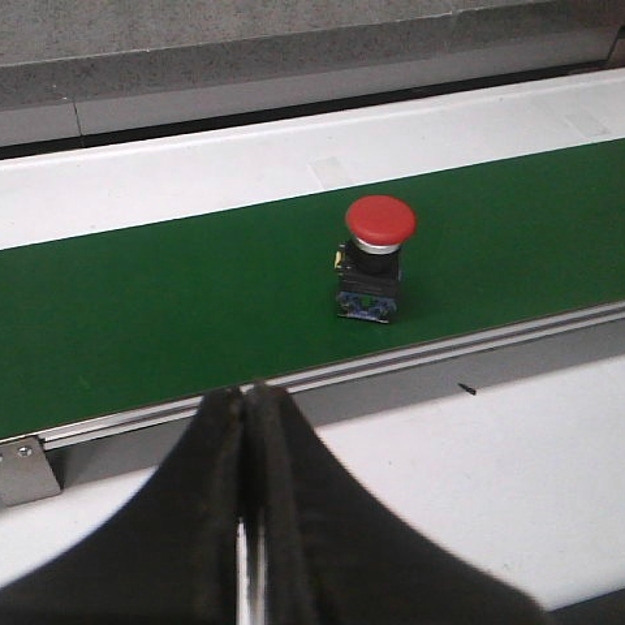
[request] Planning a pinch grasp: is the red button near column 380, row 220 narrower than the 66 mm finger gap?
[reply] yes
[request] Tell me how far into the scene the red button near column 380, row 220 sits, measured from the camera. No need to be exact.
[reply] The estimated depth of the red button near column 380, row 220 from the camera is 36 cm.
